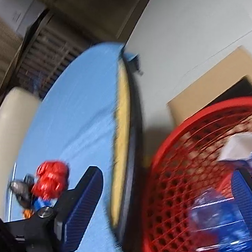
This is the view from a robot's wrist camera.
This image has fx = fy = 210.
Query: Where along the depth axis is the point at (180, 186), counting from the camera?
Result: 0.294 m
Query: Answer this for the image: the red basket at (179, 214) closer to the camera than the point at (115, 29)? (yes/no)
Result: Yes
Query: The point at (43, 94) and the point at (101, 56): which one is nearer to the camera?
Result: The point at (101, 56)
